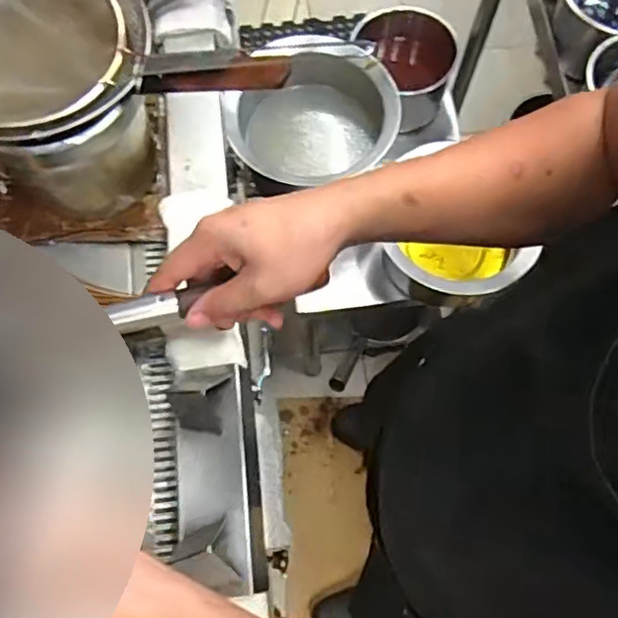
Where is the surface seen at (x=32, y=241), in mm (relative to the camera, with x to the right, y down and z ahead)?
(-363, -90, 820)

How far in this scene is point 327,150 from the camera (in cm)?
101.6

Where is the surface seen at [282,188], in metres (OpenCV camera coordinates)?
(-0.038, -0.178, 0.912)

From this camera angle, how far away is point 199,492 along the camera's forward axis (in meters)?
0.684

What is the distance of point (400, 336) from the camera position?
1.250 m

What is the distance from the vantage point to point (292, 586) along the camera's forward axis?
1.298 meters

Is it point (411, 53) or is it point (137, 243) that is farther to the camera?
point (411, 53)

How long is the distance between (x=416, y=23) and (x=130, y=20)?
0.557m

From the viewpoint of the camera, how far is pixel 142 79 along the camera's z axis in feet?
2.096

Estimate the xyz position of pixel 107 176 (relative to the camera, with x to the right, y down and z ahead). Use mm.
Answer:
(-249, -164, 770)

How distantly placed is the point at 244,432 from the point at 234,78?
0.381 meters

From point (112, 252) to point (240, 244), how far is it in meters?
0.511

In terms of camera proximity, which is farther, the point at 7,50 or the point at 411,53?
the point at 411,53

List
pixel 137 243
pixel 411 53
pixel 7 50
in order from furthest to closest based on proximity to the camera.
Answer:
pixel 411 53
pixel 137 243
pixel 7 50

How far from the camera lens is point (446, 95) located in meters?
1.160

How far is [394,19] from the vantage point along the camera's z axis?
1063 millimetres

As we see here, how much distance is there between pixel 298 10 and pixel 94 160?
3.796 feet

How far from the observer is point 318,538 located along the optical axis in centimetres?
133.7

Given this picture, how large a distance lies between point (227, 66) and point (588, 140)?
0.343 meters

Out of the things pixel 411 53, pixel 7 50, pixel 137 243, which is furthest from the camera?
pixel 411 53

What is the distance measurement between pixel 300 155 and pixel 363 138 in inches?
4.39

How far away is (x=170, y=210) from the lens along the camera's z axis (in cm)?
79.2
